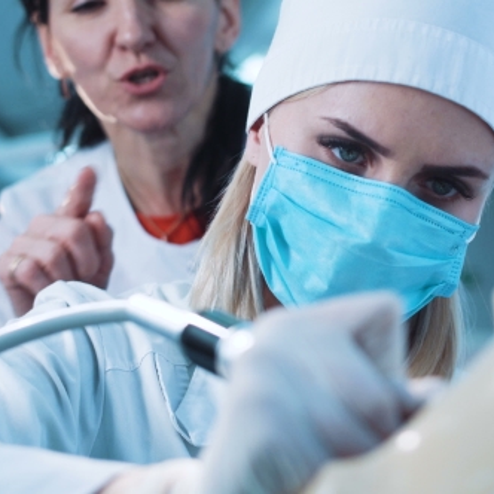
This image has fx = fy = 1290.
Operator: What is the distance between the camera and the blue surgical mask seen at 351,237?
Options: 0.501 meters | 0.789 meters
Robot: 0.789 meters
